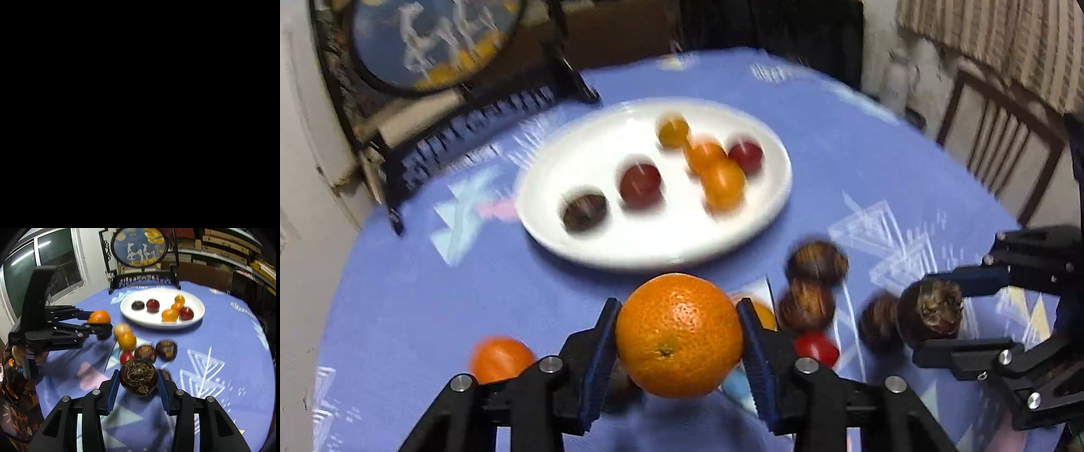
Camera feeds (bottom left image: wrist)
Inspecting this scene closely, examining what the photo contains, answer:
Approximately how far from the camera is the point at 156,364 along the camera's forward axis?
7.35 inches

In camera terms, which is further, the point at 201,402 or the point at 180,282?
the point at 180,282

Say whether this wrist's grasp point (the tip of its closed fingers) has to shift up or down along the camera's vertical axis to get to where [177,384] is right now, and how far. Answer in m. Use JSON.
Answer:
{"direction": "down", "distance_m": 0.026}

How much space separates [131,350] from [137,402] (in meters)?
0.101

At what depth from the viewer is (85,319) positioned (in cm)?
19.0

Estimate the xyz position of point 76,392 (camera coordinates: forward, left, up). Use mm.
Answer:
(158, 116, -87)

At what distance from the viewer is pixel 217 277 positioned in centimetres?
69.5

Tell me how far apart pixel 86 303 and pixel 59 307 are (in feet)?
1.197

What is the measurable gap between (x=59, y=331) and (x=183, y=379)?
19.5cm

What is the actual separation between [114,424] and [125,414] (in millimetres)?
24

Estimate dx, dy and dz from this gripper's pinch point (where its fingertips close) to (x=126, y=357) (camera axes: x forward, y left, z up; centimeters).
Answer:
(4.6, 2.2, 1.7)

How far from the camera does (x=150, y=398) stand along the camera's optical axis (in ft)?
0.474

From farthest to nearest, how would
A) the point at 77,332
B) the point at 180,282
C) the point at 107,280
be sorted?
the point at 107,280, the point at 180,282, the point at 77,332

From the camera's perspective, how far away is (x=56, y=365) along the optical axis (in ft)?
0.681

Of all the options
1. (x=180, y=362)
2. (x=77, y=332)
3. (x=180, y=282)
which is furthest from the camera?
(x=180, y=282)

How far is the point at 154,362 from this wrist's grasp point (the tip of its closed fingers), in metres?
0.067

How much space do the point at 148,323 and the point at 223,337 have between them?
19.5cm

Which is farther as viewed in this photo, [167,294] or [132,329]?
[167,294]

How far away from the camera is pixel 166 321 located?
24.0cm

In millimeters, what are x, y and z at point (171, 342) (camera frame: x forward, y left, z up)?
(190, -61, 4)

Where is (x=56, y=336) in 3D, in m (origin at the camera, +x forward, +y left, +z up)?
(0.097, 0.096, 0.010)

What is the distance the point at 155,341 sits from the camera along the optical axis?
22.5cm

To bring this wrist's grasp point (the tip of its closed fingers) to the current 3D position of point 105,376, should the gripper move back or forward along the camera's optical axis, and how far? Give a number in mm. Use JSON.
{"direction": "forward", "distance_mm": 50}

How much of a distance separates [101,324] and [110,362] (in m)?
0.078

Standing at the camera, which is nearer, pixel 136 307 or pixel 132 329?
pixel 132 329

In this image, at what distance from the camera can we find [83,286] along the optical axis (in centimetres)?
112.7

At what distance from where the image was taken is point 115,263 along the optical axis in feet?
4.092
